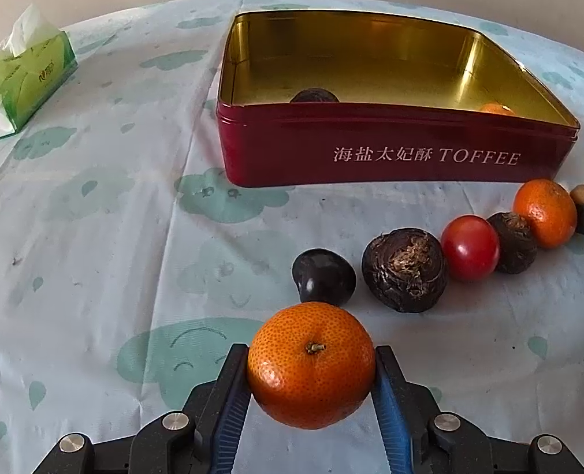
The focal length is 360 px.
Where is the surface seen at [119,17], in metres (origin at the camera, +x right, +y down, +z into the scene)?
(-0.288, -0.368, 0.455)

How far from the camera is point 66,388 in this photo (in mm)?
125

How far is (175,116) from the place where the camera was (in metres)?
0.246

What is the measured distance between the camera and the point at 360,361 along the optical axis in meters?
0.098

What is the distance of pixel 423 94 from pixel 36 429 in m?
0.345

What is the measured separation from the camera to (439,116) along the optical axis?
166 mm

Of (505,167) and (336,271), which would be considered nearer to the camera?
(336,271)

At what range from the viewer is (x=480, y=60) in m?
0.284

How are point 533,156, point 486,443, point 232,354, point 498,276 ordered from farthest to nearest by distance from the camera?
1. point 533,156
2. point 498,276
3. point 232,354
4. point 486,443

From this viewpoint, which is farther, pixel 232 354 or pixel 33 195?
pixel 33 195

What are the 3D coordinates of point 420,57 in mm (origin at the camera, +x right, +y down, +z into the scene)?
(125, -183, 308)

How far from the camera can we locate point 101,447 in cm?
6.7

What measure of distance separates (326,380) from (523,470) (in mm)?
59

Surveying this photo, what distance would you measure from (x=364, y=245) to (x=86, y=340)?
14.1 centimetres

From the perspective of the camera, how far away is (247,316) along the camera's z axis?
0.149 metres

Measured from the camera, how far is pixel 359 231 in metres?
0.177

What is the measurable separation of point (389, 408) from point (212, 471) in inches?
1.93

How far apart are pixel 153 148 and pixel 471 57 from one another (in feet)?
1.011

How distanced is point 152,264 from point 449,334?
14.4 centimetres

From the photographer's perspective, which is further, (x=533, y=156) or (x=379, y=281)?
(x=533, y=156)

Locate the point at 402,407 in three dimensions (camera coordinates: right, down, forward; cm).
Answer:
(2.7, 4.2, 7.8)

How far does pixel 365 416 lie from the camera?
121 mm

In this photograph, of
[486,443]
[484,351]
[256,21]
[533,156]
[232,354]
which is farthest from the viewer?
[256,21]
